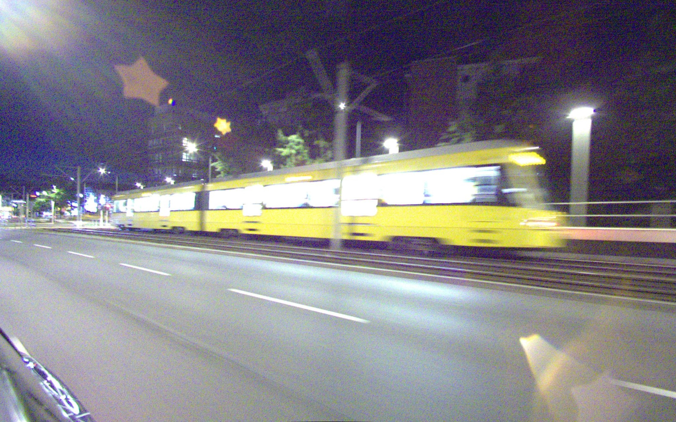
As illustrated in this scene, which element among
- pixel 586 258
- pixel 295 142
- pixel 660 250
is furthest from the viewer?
pixel 295 142

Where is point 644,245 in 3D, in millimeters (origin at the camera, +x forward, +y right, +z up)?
(10870, 9639, -1065)

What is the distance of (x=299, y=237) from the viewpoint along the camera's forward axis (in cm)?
1635

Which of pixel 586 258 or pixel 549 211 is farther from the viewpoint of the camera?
pixel 586 258

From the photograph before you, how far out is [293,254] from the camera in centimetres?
1381

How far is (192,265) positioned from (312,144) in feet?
106

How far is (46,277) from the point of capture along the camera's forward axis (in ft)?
28.4

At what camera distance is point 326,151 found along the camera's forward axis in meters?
38.8

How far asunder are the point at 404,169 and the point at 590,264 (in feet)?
20.8

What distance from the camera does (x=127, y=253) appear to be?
14.3m

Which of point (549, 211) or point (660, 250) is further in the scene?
point (660, 250)

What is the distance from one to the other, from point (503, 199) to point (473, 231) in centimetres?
205

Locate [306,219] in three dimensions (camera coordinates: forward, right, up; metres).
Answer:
(15.98, -1.20, -0.42)

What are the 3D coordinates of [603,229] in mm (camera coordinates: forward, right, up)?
(10981, 8459, -611)

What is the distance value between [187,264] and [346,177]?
6.99 meters

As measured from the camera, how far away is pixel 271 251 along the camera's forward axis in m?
14.7

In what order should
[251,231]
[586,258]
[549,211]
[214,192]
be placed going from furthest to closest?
[214,192]
[251,231]
[586,258]
[549,211]

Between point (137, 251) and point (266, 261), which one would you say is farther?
point (137, 251)

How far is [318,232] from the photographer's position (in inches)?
611

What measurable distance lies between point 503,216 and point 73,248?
60.7ft

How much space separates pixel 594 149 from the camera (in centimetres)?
2680

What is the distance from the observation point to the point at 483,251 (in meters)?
12.0

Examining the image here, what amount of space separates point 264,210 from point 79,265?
11.9 m
